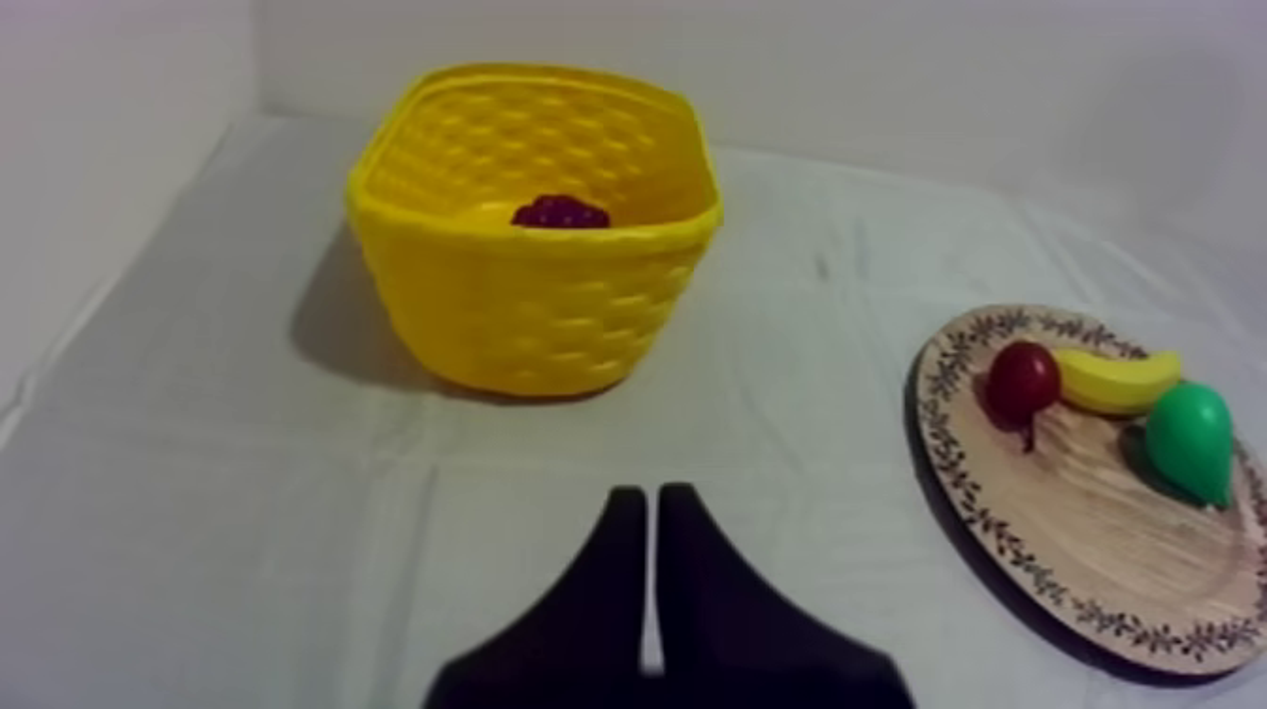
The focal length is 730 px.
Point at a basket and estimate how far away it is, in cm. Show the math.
Location: (534, 283)
Edge pixels: (353, 230), (715, 230)
Span in the image = 715 − 353 = 362 px
Actual span ≈ 17.6 cm
Distance = focal length × actual span / span in the image = 730 × 17.6 / 362 = 35.5 cm
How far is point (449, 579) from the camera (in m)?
0.310
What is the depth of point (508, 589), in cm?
31.1
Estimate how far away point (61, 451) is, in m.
0.318
